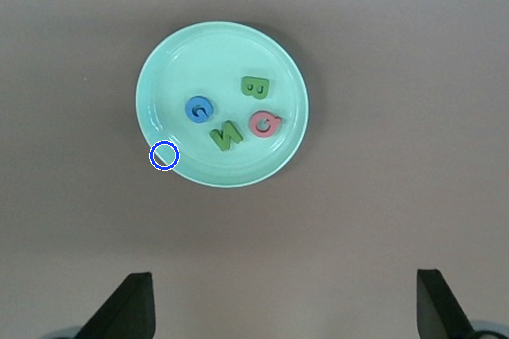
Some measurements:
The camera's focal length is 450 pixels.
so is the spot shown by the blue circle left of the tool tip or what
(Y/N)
Y
